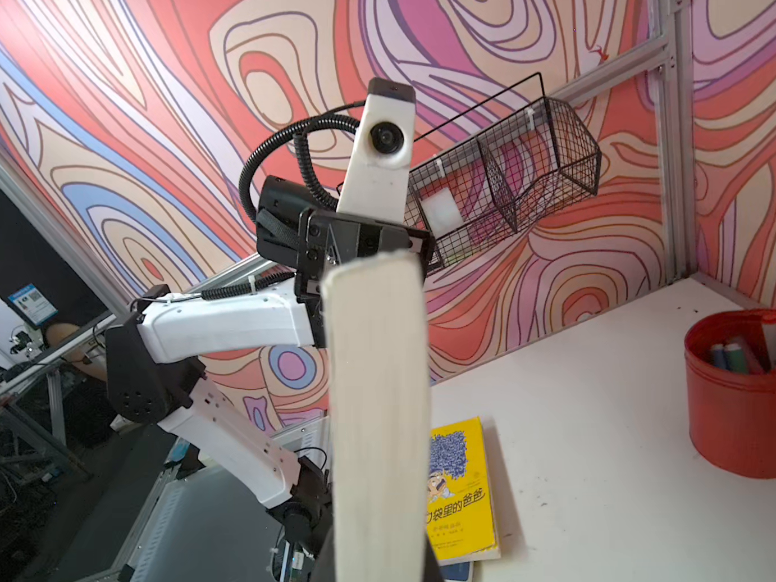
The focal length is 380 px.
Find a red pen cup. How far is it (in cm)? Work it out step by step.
Position in the image: (754, 400)
Edges: (753, 309), (753, 478)
Size in pixels = 478 - 309 = 169 px
True size ~ 18.2 cm
Depth = focal length * true size / size in pixels = 380 * 18.2 / 169 = 40.9 cm
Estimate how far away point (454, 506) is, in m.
0.539
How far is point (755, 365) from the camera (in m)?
0.440
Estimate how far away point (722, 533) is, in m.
0.415
